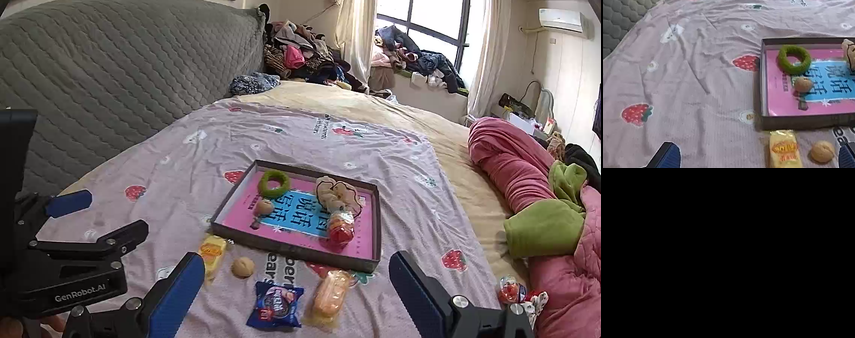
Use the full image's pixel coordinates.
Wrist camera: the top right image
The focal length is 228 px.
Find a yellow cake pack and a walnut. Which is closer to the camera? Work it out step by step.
Yellow cake pack: pixel (784, 157), depth ≈ 29.3 cm
Walnut: pixel (802, 84), depth ≈ 40.8 cm
Depths: 29.3 < 40.8
Answer: yellow cake pack
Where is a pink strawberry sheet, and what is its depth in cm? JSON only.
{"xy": [699, 66], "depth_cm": 49.7}
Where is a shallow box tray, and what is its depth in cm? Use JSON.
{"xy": [839, 120], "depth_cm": 35.3}
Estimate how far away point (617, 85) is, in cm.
44.0
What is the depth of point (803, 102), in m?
0.404
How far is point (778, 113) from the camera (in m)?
0.386
